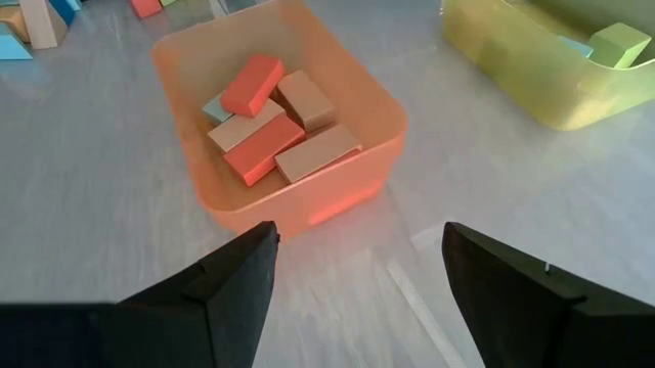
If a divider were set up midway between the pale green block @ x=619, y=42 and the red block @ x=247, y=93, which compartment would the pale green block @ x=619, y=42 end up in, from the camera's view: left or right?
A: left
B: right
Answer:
B
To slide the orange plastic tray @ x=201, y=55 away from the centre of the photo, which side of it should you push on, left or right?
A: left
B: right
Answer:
B
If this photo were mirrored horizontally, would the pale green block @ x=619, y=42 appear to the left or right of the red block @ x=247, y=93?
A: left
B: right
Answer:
A
